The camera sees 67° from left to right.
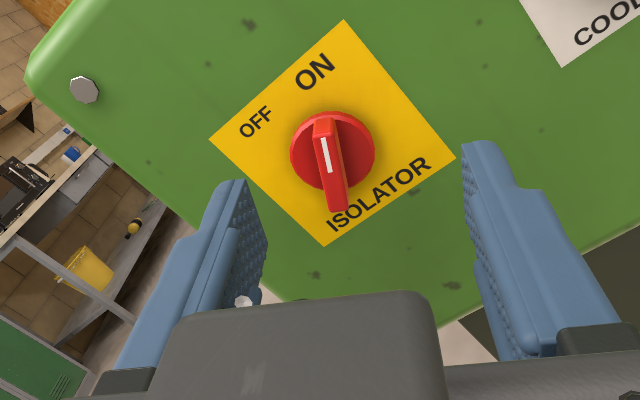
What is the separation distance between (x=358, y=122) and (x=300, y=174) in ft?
0.128

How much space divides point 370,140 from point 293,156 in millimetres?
38

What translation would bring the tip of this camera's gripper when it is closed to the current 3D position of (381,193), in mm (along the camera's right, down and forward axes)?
(20, -3, 98)

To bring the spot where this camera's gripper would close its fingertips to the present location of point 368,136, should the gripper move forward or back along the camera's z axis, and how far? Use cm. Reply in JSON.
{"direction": "forward", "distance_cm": 7.2}

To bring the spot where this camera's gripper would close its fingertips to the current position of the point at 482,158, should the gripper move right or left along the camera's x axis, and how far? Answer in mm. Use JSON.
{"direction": "right", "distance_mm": 33}

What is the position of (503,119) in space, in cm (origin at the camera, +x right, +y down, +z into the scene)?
(8.8, -3.8, 23.1)

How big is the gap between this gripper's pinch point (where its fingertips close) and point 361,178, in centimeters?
8.5

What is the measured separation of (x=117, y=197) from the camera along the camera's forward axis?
4.312 m

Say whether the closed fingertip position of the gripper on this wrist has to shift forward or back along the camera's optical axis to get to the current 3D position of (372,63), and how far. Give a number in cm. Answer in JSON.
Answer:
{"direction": "forward", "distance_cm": 6.1}

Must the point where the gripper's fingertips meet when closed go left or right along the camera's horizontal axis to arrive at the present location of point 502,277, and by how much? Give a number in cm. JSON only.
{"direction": "right", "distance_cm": 2.5}

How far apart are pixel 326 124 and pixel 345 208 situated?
41 millimetres

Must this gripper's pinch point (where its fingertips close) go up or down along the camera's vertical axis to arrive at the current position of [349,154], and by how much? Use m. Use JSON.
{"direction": "up", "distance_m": 0.021}

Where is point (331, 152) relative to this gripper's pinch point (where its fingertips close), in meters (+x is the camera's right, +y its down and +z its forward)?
(-0.007, -0.020, 0.055)

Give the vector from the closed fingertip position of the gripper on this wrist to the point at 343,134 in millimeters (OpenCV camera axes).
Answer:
(-1, -30, 71)

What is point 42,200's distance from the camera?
2806 millimetres

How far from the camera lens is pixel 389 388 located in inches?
1.76

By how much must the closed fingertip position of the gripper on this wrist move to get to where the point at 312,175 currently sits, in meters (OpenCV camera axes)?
(-0.016, -0.011, 0.084)

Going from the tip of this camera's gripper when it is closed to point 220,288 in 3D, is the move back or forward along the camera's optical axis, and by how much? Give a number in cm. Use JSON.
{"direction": "back", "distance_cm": 4.2}

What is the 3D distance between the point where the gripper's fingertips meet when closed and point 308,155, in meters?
0.083

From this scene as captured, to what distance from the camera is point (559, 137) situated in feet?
0.771
